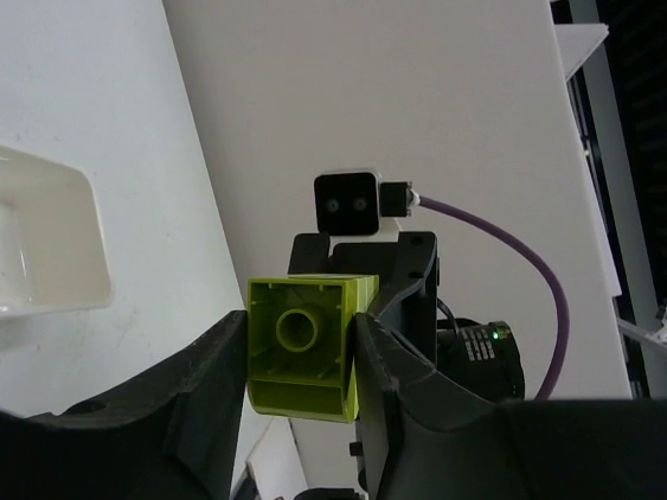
What is the range offset of pixel (602, 4) behind pixel (134, 30), in cm? A rough figure will do. Digits only.
296

Is the white container wall at (15, 251) located more distant from the camera compared to pixel (335, 47)? Yes or no?
no

Check whether the distance from the camera to pixel (68, 173) is below 10 cm. Yes or no?
no

Camera distance of pixel (236, 220), in cm? A rough figure will do. Digits only.
74

depth of pixel (319, 187)
I need it in cm. A rough figure will do. Digits only.
30

What's the depth of pixel (273, 140) in this frame, in cm? A rough figure will do. Digits only.
73

Please compute the straight-line distance between the white container wall at (15, 251) and pixel (68, 173). I need it in cm. A rough figure will do. Digits only.
7

Tell me how far it is between pixel (273, 140) and pixel (602, 4). I need it in cm. A rough figure will do. Digits only.
388

